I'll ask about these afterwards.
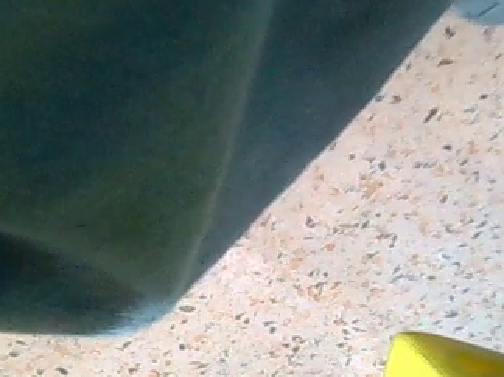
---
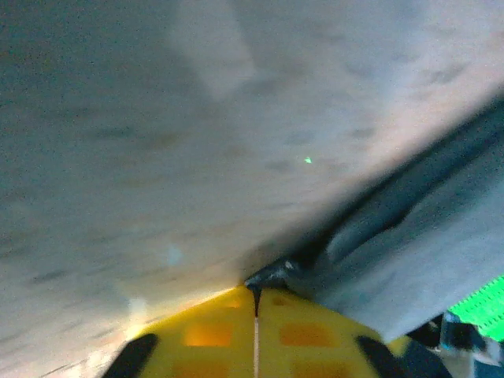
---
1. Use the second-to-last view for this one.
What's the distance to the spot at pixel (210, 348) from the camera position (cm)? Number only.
17.9
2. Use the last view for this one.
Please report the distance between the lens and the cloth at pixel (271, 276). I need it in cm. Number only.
8.3
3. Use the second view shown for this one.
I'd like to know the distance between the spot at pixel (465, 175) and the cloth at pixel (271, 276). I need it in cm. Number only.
5.7
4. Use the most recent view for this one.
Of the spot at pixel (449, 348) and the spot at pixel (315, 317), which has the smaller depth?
spot at pixel (315, 317)
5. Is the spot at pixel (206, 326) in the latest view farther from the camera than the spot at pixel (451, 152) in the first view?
no
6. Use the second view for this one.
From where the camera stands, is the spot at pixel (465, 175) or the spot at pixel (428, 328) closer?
spot at pixel (465, 175)
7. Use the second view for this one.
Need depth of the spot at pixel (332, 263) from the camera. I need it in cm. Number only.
7.9
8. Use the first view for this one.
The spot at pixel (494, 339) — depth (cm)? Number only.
22.2
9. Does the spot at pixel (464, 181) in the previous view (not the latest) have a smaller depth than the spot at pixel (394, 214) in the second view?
no
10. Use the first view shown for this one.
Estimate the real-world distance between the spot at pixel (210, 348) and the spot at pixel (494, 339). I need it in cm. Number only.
10.3
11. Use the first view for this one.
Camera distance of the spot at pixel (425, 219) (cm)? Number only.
18.0
